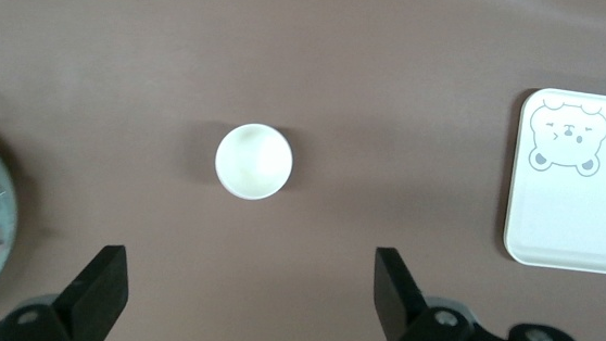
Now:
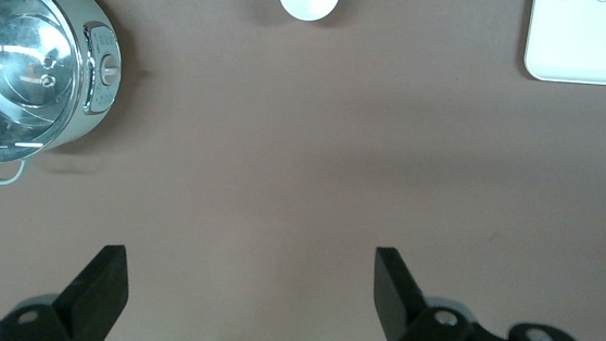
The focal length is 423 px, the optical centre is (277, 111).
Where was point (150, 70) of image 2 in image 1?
[55, 228]
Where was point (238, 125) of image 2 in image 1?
[161, 302]
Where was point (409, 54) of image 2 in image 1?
[373, 225]
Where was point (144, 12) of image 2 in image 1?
[55, 158]
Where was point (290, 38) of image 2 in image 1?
[232, 200]
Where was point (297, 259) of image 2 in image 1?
out of view
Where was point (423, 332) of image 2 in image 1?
on the gripper
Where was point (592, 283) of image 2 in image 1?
out of view
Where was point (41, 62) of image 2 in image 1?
out of view
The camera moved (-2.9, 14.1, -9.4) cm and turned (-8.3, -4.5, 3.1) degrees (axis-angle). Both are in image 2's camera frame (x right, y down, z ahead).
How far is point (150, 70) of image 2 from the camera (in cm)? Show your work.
In image 1: (55, 228)
Lens distortion: small
Corrected for the turn = (55, 228) rotated by (8.3, 4.5, -3.1) degrees = (106, 171)
Disparity in y = 171 − 70 = 101 px
Pixels from centre = 171 − 111 = 60 px
Depth = (focal length × move down − pixels from centre × move ahead) / disparity = (423 × 14.1 − 60 × (-9.4)) / 101 = (5964.3 − (-564)) / 101 = 6528.3 / 101 = 64.6 cm
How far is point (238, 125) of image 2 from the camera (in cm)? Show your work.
In image 1: (161, 302)
Lens distortion: small
Corrected for the turn = (161, 302) rotated by (8.3, 4.5, -3.1) degrees = (209, 234)
Disparity in y = 234 − 125 = 109 px
Pixels from centre = 234 − 111 = 123 px
Depth = (focal length × move down − pixels from centre × move ahead) / disparity = (423 × 14.1 − 123 × (-9.4)) / 109 = (5964.3 − (-1156.2)) / 109 = 7120.5 / 109 = 65.3 cm
